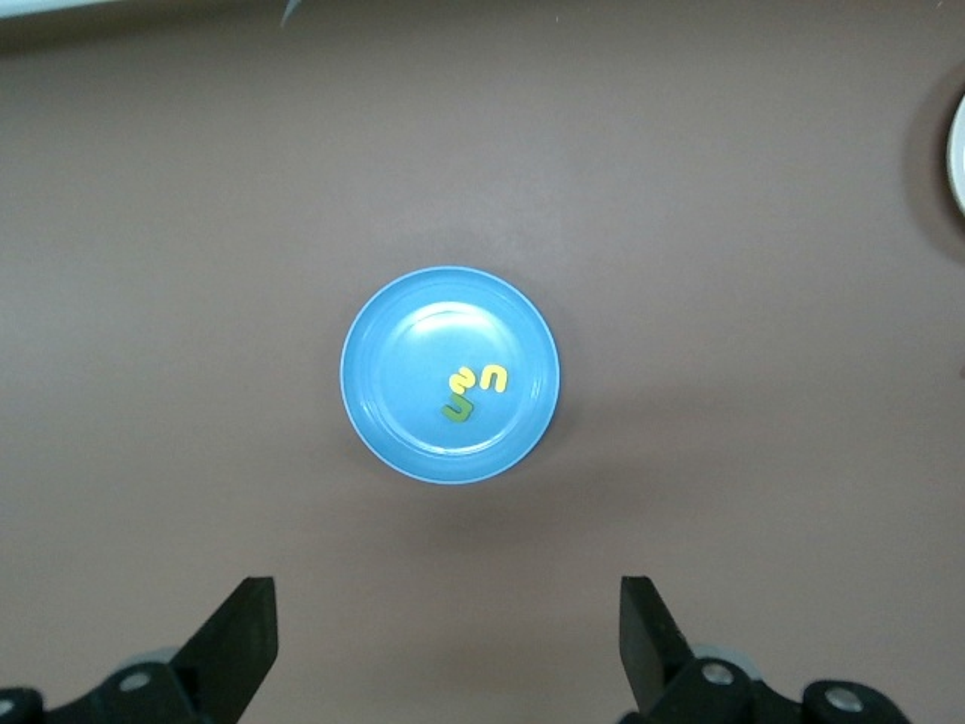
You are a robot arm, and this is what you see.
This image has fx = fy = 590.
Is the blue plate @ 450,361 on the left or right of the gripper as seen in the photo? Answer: left
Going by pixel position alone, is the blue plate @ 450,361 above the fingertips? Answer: yes
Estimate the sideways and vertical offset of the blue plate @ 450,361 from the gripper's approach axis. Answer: 2.5 cm left, 3.6 cm up
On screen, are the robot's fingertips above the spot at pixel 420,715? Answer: yes
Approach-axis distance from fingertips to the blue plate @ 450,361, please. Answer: 38.4 cm
